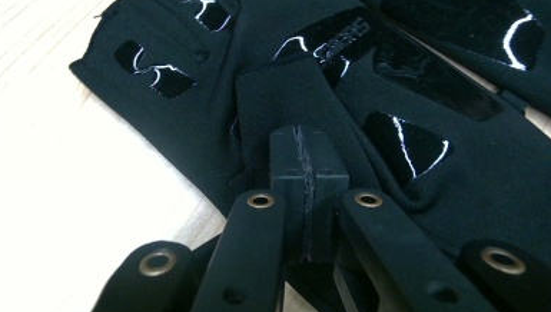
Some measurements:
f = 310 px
Query: How far would I have to move to get from the point at x=69, y=116 to the point at x=191, y=195 in a straight line (centimetres)?
Result: around 5.8 cm
Query: Of the point at x=362, y=135 and the point at x=342, y=26, which lies nearer to the camera?
Result: the point at x=362, y=135
Query: Depth-wise, the point at x=235, y=249 or the point at x=195, y=191: which comes first?
Result: the point at x=235, y=249
Query: Distance, the point at x=195, y=191 to the point at x=235, y=249 (centimetres)?
Result: around 5.1 cm
Query: Give me the depth of the point at x=191, y=195. Answer in centimetres.
Result: around 11.0 cm
Query: depth of the point at x=319, y=92
Answer in centimetres.
Result: around 11.2 cm
